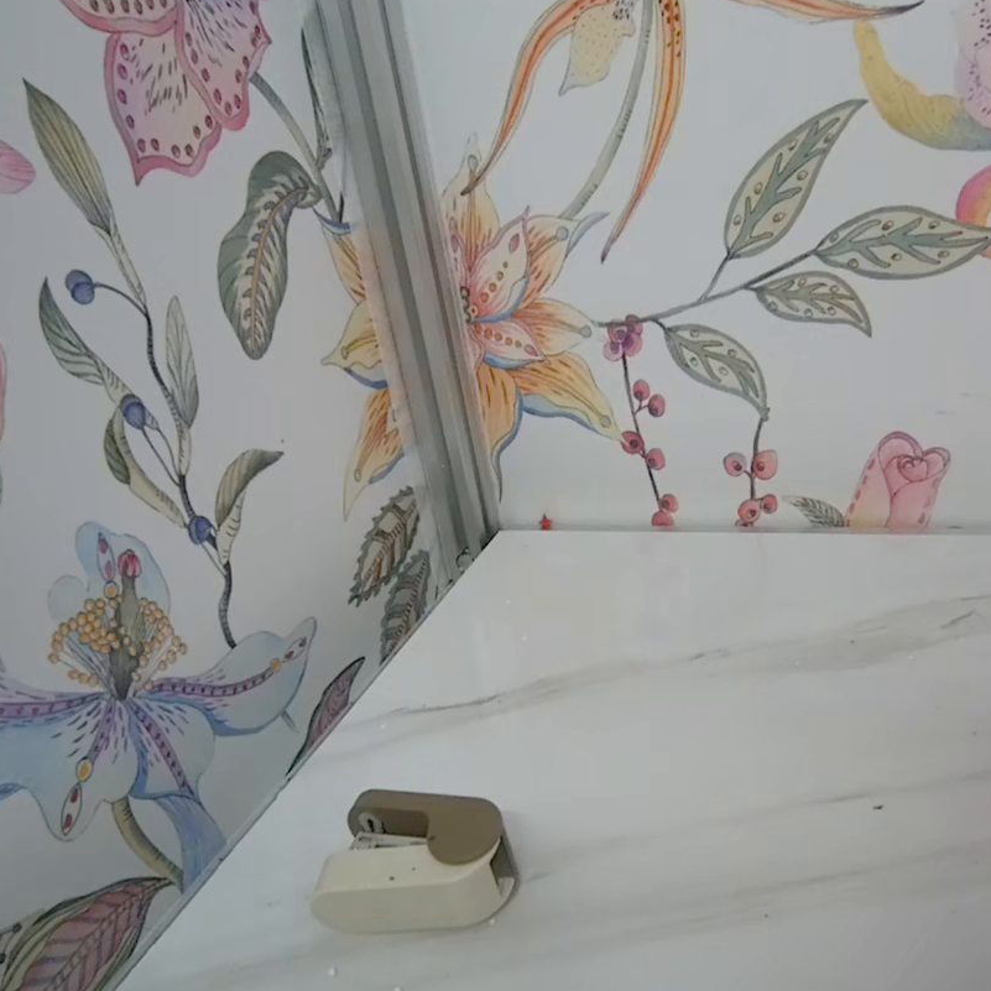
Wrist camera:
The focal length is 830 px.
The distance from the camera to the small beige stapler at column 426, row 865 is 11 inches.
